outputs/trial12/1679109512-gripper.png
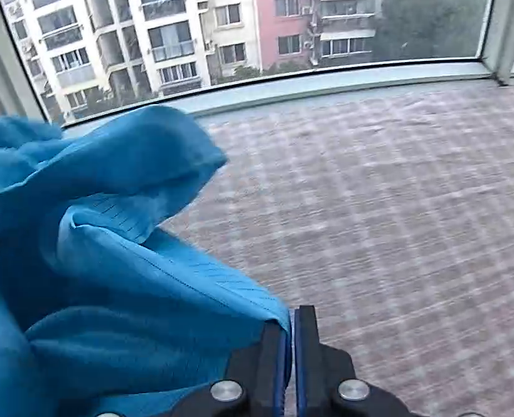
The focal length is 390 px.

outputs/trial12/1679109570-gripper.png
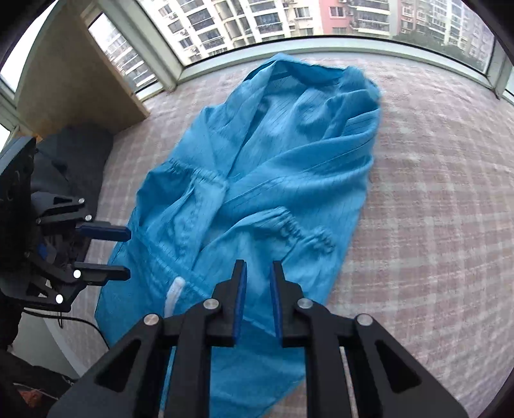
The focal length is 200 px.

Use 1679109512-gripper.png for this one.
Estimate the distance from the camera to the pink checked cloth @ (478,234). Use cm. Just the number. 40.1
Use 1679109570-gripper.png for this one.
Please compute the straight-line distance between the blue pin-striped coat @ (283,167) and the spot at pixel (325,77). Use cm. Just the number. 15.3
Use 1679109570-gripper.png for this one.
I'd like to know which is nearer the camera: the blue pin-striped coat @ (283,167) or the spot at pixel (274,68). blue pin-striped coat @ (283,167)
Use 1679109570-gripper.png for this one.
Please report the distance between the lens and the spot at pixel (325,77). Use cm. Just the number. 19.8
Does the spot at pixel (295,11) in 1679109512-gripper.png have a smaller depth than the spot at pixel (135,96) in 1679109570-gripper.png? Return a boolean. false
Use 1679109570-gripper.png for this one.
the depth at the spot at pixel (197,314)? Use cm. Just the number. 6.5
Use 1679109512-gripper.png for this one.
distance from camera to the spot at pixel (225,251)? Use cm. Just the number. 41.3
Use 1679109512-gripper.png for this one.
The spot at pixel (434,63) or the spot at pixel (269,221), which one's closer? spot at pixel (269,221)
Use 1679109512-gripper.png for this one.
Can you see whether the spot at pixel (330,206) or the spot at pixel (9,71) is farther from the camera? spot at pixel (9,71)
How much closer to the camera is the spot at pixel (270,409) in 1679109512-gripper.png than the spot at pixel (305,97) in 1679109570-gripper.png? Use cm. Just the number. 12.2
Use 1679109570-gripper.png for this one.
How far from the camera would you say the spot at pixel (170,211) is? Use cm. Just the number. 16.3
